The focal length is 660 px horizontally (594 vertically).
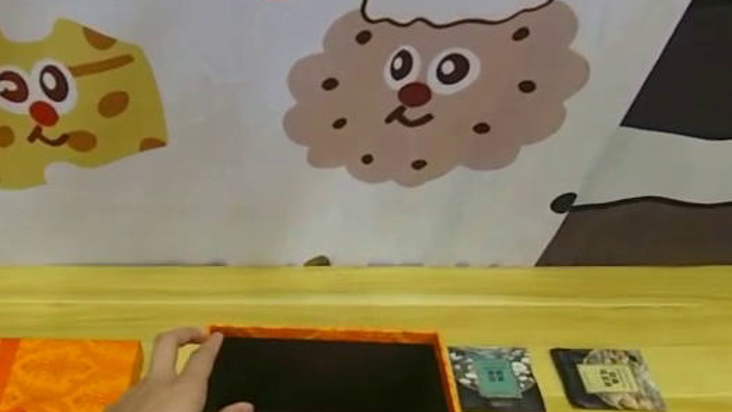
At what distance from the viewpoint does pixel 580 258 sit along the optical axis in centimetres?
84.3

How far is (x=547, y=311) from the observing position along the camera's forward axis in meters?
0.782

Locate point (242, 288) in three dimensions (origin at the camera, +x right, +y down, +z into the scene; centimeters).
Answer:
(-14.3, 10.5, 74.7)

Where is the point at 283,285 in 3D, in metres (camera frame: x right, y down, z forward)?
(-0.096, 0.103, 0.762)

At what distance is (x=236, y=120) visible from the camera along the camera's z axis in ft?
2.012

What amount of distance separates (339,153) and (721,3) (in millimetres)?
333

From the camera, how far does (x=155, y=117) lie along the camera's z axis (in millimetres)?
602

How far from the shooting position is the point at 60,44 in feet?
1.770

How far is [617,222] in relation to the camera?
2.659 feet

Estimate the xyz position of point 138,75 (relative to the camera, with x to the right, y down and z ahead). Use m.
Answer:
(-0.199, -0.127, 0.569)

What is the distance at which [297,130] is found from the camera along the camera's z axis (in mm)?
633

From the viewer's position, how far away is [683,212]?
0.819m

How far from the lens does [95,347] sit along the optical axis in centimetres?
59.5
